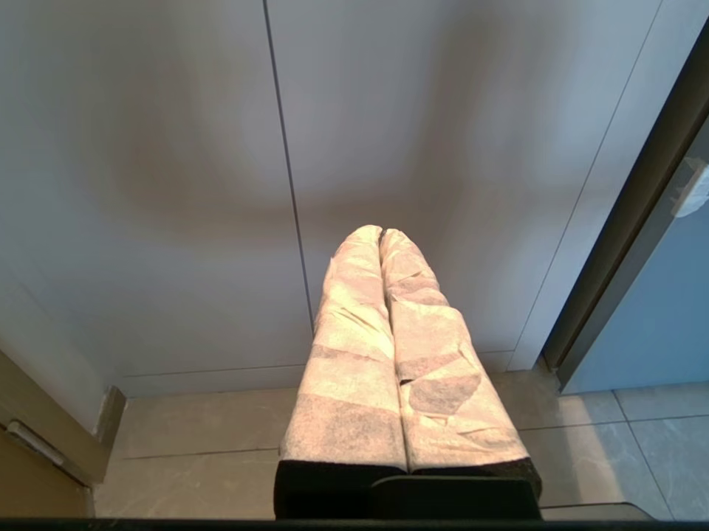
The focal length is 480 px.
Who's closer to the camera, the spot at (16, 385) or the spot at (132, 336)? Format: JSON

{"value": "spot at (16, 385)"}

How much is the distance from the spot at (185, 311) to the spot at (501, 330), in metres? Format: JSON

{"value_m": 0.659}

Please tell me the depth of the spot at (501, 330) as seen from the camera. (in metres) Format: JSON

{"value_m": 1.073}

